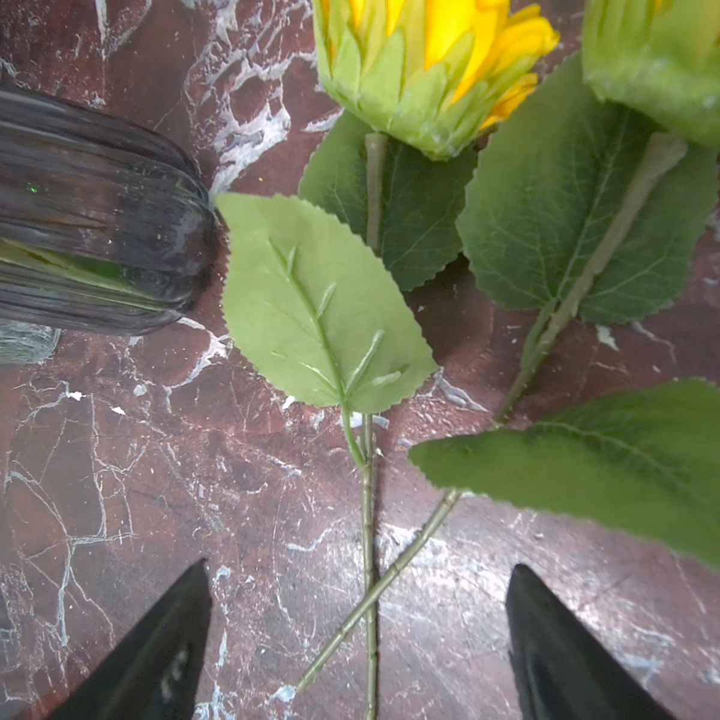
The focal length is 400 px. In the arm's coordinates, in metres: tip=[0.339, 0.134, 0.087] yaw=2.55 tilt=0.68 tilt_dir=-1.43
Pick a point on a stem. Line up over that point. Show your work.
Stem: at (666, 148)
Going straight down, the gripper lands at: (446, 495)
Offset right in the image ≈ 0.067 m
Offset up in the image ≈ 0.103 m
Image right, in the arm's axes = (cos(yaw), sin(yaw)) = (cos(2.55), sin(2.55)) = (-0.830, 0.558)
Image up, in the arm's axes = (-sin(yaw), cos(yaw)) = (-0.558, -0.830)
Move = offset right * image right + offset up * image up = 0.067 * (-0.830, 0.558) + 0.103 * (-0.558, -0.830) = (-0.113, -0.048) m
New position = tip + move = (0.339, 0.134) + (-0.113, -0.048) = (0.226, 0.086) m
Length of the move = sqrt((-0.113)^2 + (-0.048)^2) = 0.123 m
Lined up before moving (within 0.02 m)? 0.123 >= 0.02, so no
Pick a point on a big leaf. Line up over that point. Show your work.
Big leaf: at (558, 163)
Going straight down, the gripper lands at: (446, 495)
Offset right in the image ≈ 0.042 m
Offset up in the image ≈ 0.105 m
Image right, in the arm's axes = (cos(yaw), sin(yaw)) = (cos(2.55), sin(2.55)) = (-0.830, 0.558)
Image up, in the arm's axes = (-sin(yaw), cos(yaw)) = (-0.558, -0.830)
Move = offset right * image right + offset up * image up = 0.042 * (-0.830, 0.558) + 0.105 * (-0.558, -0.830) = (-0.093, -0.064) m
New position = tip + move = (0.339, 0.134) + (-0.093, -0.064) = (0.246, 0.070) m
Length of the move = sqrt((-0.093)^2 + (-0.064)^2) = 0.113 m
Lined up before moving (within 0.02 m)? 0.113 >= 0.02, so no
